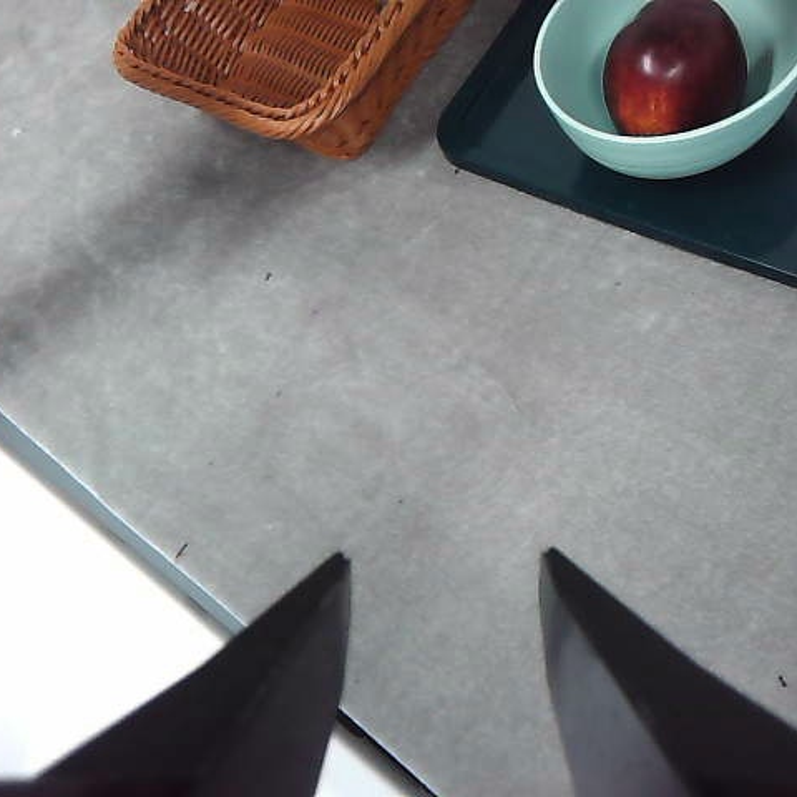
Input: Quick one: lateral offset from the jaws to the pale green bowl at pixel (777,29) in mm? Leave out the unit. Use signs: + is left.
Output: -148
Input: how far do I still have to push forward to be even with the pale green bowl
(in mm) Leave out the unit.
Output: 264
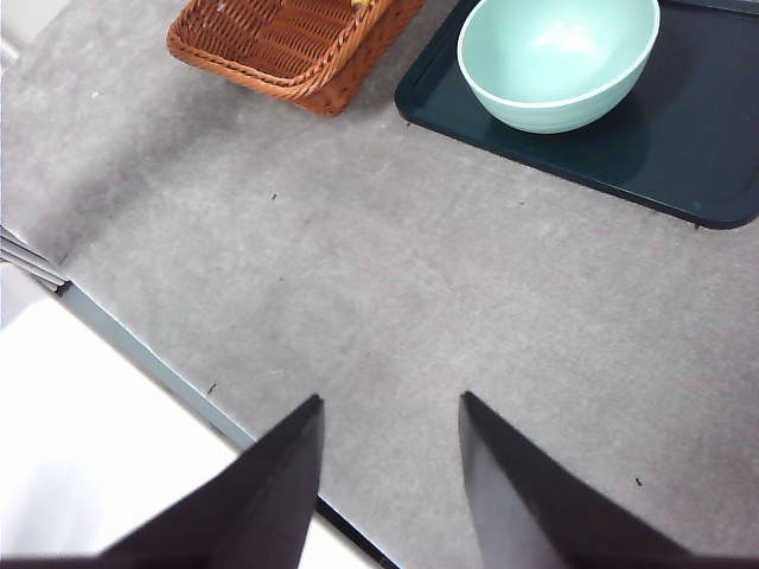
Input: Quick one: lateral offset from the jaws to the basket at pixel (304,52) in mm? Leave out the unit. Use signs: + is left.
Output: 76
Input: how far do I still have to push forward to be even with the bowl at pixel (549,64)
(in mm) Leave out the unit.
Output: 311
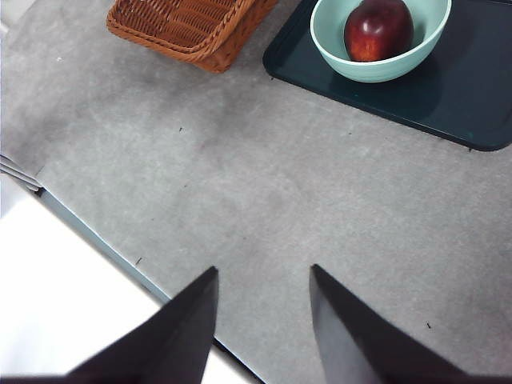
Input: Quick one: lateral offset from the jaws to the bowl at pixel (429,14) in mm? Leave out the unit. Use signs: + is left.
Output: -151
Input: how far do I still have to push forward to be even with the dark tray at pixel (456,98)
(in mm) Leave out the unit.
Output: 228
